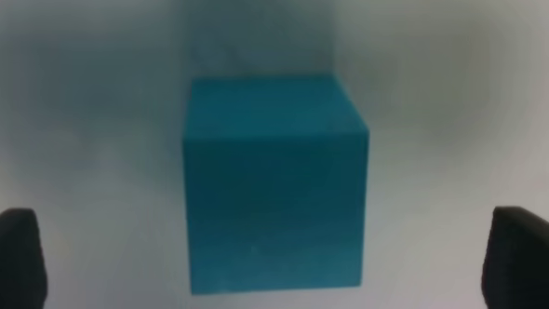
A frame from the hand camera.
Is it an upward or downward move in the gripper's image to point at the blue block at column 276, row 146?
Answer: Go up to aim at the blue block at column 276, row 146.
